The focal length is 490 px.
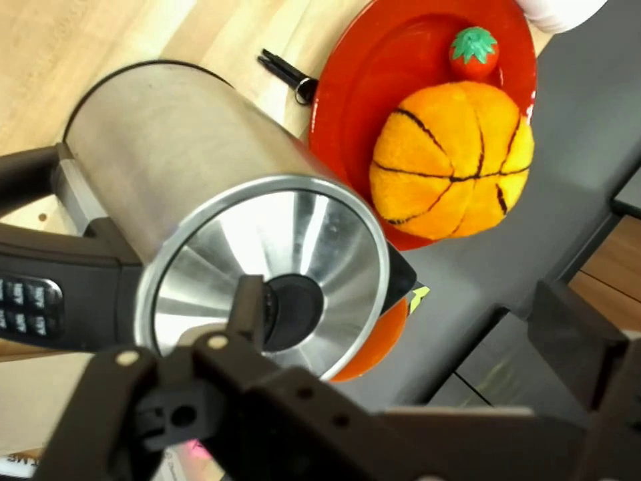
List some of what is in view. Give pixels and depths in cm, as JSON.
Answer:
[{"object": "small toy tomato", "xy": [474, 56], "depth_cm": 43.8}, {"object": "orange plush pumpkin", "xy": [457, 159], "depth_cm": 39.5}, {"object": "steel kettle", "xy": [183, 141], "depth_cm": 22.0}, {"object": "red plate", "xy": [349, 86], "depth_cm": 41.9}]

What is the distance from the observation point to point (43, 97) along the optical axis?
0.330m

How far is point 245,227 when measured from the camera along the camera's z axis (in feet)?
0.619

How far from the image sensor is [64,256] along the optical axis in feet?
0.582

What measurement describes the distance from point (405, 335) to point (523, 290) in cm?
81.3

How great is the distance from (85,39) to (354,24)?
0.202 metres

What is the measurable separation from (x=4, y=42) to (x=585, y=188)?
2832 mm

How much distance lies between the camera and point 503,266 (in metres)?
2.544

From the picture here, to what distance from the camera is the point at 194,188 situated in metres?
0.189

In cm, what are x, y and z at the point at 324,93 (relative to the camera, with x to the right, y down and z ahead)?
(0.3, -12.2, 40.5)

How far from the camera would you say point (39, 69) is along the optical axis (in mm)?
323

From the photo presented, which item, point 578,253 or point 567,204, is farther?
point 578,253

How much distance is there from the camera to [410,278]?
26.2cm

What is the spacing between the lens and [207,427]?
11.4cm

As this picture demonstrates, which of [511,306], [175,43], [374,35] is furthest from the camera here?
[511,306]

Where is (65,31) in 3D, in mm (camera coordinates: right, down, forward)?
(-169, -138, 321)

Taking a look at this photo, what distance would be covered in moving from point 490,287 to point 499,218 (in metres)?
2.251

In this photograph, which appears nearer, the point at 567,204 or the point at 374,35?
the point at 374,35
